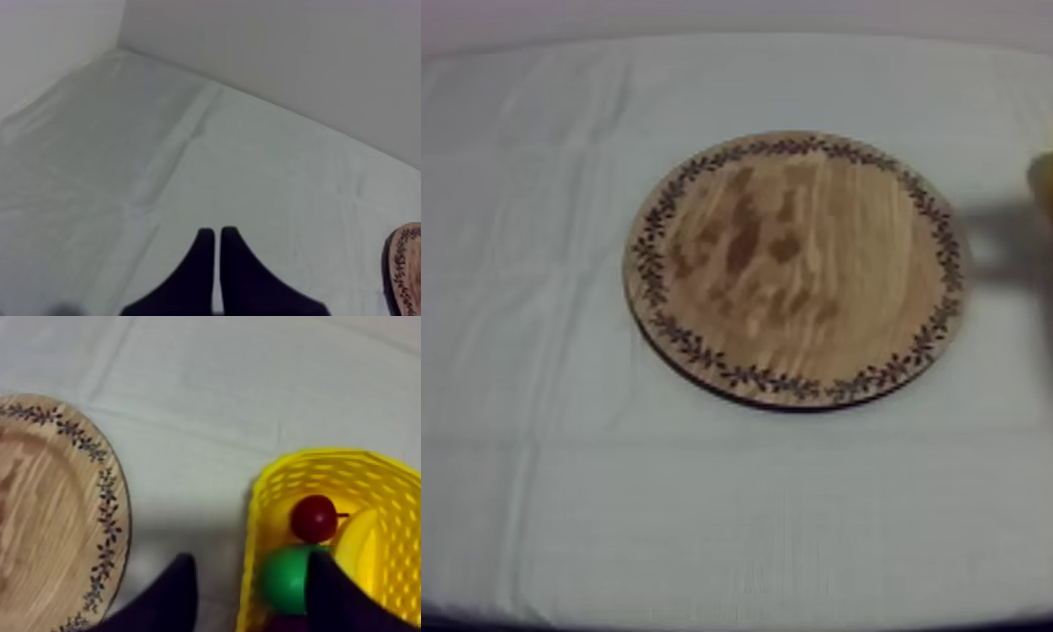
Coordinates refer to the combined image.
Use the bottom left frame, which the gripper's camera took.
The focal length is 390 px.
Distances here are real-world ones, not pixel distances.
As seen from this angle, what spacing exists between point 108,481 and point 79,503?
0.130 ft

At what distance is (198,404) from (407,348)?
0.953 ft

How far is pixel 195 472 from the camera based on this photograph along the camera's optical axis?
15.80 inches

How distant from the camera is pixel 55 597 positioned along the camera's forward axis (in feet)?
1.16

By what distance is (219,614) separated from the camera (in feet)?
1.18

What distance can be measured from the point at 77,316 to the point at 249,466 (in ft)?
0.99

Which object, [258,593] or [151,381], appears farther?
[151,381]

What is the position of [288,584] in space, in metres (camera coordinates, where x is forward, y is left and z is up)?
(0.316, -0.066, -0.095)

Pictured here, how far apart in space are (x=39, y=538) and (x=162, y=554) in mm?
134

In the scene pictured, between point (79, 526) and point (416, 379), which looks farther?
point (416, 379)

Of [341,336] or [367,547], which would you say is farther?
[341,336]

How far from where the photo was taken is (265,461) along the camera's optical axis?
0.41 m

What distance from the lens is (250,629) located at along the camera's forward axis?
339 millimetres

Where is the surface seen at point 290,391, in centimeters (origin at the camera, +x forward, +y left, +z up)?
(43.2, -9.1, 9.5)

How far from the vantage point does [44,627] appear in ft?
1.12

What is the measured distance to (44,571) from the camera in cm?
36.3

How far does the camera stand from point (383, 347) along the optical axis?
0.46 m
